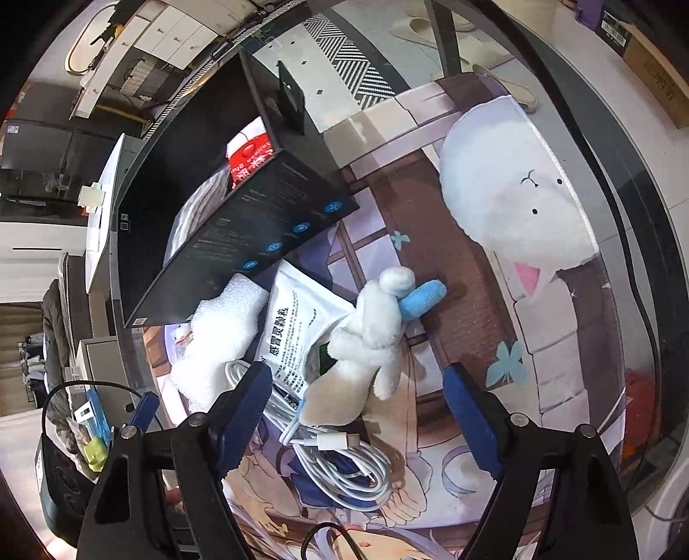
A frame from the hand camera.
(1) In this picture, how far from the camera is pixel <479, 510>?
A: 0.119 metres
B: 0.253 metres
C: 1.132 metres
D: 0.535 metres
Solution: A
(2) So how far away from us is pixel <470, 126> in this picture?
A: 0.120 metres
B: 0.074 metres
C: 0.045 metres
Solution: A
(3) need distance pixel <427, 459> to pixel <470, 126>
A: 0.027 metres
B: 0.052 metres
C: 0.102 metres
D: 0.199 metres
Solution: D
(4) Tell me which of pixel <500, 369> and pixel <198, 204> sits nearer to the lens.
A: pixel <198, 204>
B: pixel <500, 369>
Solution: B
(5) Next: pixel <456, 501> or pixel <150, 404>, which is closer to the camera?
A: pixel <456, 501>
B: pixel <150, 404>
Solution: A
(6) Can you measure pixel <500, 369> to pixel <150, 404>?
A: 0.142 metres
B: 0.268 metres
Solution: B
(7) distance camera pixel <427, 459>
A: 0.926 metres
B: 0.255 metres
C: 0.486 metres
D: 0.134 metres
Solution: D
(8) how far away is pixel <198, 204> from pixel <456, 501>
A: 0.270 metres
B: 0.149 metres
Solution: A
